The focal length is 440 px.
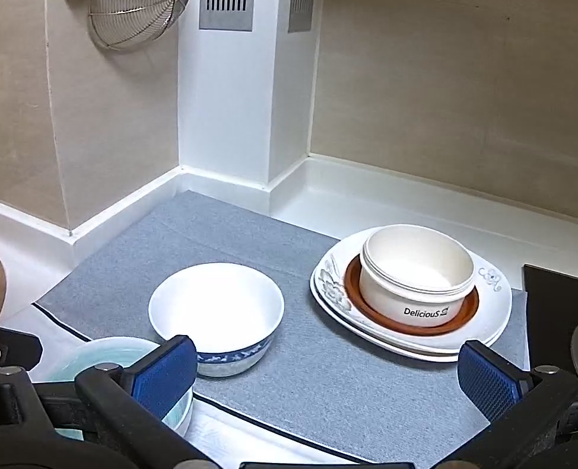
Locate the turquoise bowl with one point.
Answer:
(113, 358)

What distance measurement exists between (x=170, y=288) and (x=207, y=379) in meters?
0.089

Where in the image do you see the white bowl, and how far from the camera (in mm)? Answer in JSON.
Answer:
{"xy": [216, 310], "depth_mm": 410}

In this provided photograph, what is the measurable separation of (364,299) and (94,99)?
36.6 cm

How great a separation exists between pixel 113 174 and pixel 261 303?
262 millimetres

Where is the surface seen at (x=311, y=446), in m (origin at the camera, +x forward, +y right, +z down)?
(0.321, 0.015, 0.166)

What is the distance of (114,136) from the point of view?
49.8cm

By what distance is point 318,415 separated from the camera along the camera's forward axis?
13.71 inches

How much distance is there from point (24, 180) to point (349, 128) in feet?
1.542

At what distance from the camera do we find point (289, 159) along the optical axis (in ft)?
2.130

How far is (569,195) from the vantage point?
569 mm

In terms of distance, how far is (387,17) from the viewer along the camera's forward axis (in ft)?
1.859

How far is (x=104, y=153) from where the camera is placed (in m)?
0.489

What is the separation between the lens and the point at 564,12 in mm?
459

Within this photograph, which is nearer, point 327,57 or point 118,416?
point 118,416

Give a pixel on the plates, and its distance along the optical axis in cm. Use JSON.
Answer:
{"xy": [495, 302], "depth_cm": 43.9}

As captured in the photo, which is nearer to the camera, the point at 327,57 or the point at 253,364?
the point at 253,364

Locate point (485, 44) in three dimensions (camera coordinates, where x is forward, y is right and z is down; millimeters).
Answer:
(528, 265, -263)

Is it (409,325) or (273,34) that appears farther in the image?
(273,34)

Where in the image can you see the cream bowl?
(418, 284)

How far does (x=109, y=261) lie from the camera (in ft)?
1.627
